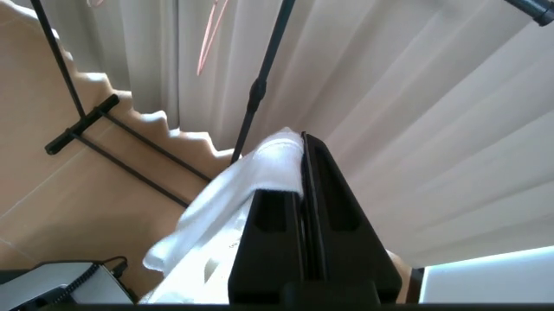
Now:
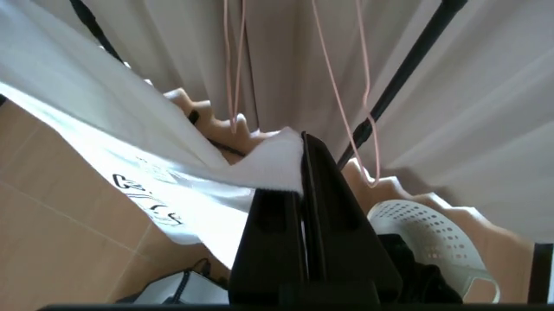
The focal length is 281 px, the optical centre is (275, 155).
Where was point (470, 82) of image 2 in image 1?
[356, 81]
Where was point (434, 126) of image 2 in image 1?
[331, 128]
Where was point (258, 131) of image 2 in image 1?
[178, 130]
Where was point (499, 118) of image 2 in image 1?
[378, 122]
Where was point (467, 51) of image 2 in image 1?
[353, 50]
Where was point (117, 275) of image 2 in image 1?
out of view
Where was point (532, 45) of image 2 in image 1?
[395, 47]
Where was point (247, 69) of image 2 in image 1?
[173, 47]
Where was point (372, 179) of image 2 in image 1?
hidden
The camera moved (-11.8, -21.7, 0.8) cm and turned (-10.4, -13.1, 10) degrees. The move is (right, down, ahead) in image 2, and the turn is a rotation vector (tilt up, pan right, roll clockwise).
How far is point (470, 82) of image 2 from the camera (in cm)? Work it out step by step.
Same point in image 1: (356, 81)
Lens distortion: small
Corrected for the turn = (356, 81) rotated by (10.4, 13.1, -10) degrees = (419, -10)
Disparity in y = -10 − 82 = -92 px
Pixels from centre = -10 − 155 = -165 px
Depth = (focal length × move down − pixels from centre × move ahead) / disparity = (281 × (-21.7) − (-165) × 0.8) / (-92) = (-6097.7 − (-132)) / (-92) = -5965.7 / (-92) = 64.8 cm
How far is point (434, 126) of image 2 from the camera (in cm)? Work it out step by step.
Same point in image 1: (331, 128)
Lens distortion: small
Corrected for the turn = (331, 128) rotated by (10.4, 13.1, -10) degrees = (395, 54)
Disparity in y = 54 − 126 = -72 px
Pixels from centre = 54 − 155 = -101 px
Depth = (focal length × move down − pixels from centre × move ahead) / disparity = (281 × (-21.7) − (-101) × 0.8) / (-72) = (-6097.7 − (-80.8)) / (-72) = -6016.9 / (-72) = 83.6 cm
